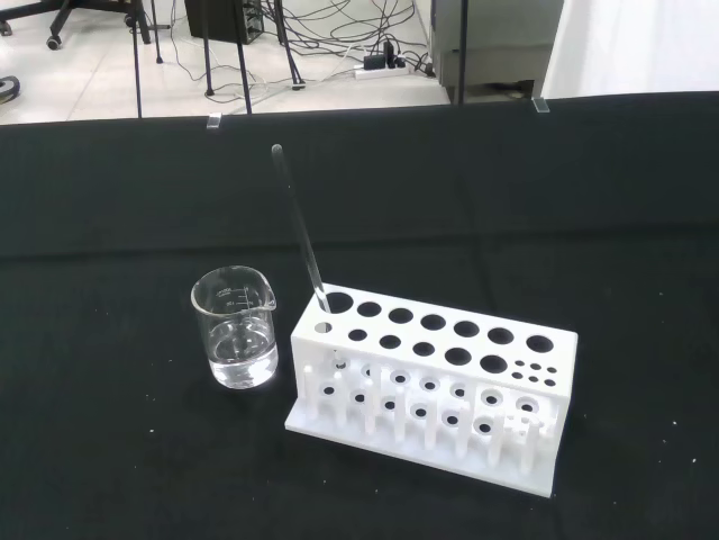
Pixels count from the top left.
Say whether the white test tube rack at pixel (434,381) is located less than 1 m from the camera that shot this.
yes
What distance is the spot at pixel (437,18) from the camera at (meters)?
2.426 m.
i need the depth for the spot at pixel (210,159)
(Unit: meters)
Estimated at 0.960 m.
